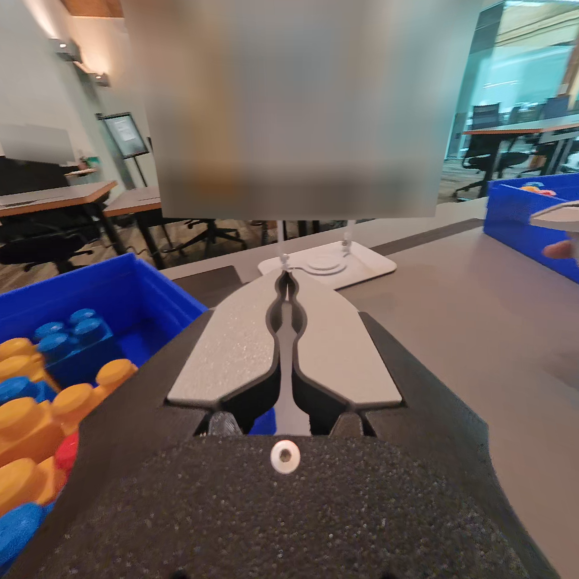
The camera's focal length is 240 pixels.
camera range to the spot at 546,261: 0.39 m
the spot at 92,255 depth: 2.68 m
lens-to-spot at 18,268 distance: 2.59 m
